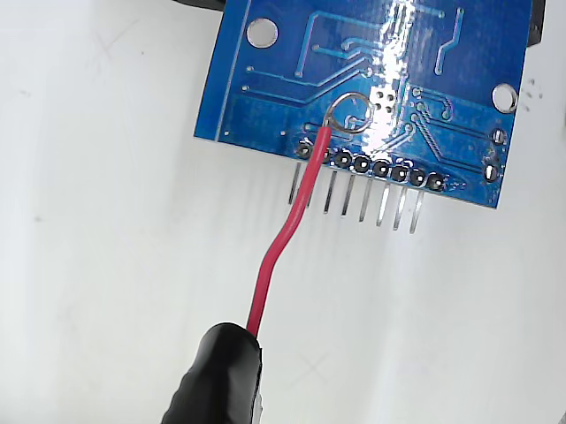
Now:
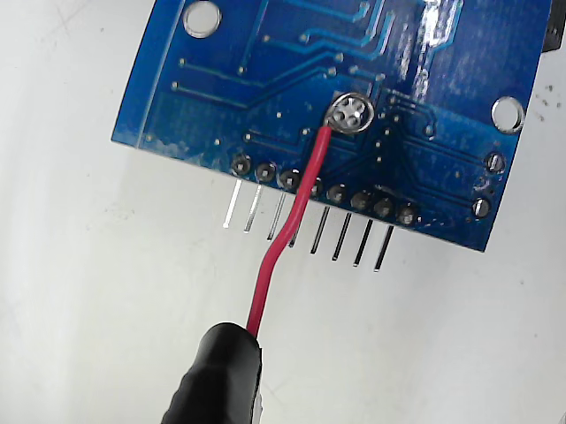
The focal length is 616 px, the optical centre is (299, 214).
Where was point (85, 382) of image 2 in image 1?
[140, 376]
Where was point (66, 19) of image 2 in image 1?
[107, 46]
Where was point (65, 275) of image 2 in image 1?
[118, 277]
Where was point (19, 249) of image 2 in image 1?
[72, 257]
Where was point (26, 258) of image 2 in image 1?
[79, 264]
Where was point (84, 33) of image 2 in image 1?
[125, 57]
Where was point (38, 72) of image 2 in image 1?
[83, 95]
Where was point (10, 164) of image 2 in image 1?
[60, 179]
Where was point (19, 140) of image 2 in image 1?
[69, 157]
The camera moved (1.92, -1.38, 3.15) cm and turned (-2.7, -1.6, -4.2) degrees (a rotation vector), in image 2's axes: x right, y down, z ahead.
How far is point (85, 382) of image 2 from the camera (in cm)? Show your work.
Same point in image 1: (140, 376)
Lens distortion: too large to triangulate
Estimated depth ≈ 22.3 cm
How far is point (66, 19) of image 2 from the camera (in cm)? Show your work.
Same point in image 1: (107, 46)
Lens distortion: too large to triangulate
Estimated depth ≈ 20.4 cm
